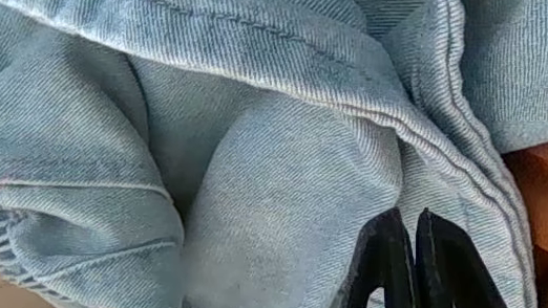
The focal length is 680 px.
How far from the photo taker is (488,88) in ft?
0.632

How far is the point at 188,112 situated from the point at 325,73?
0.250 ft

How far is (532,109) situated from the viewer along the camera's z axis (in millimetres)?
186

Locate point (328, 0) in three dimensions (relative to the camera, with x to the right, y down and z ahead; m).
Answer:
(0.015, -0.041, 0.188)

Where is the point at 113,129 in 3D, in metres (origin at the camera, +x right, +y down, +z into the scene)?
(-0.050, -0.007, 0.225)

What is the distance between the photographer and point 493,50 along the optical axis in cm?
19.1

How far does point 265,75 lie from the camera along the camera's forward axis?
0.577ft

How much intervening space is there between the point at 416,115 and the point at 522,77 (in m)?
0.034

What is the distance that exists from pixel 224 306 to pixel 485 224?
0.123 m

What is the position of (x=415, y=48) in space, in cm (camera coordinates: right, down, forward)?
(4.1, -3.0, 19.5)

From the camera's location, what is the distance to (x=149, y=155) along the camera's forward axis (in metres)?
0.236

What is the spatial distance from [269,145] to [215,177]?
3.0 centimetres

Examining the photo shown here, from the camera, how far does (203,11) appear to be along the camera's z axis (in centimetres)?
17.7

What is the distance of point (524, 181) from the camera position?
215 mm

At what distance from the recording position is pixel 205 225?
255 millimetres

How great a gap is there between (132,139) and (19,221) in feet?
0.152

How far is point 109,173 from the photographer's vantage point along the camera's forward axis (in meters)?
0.227

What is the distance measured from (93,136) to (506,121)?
5.01 inches
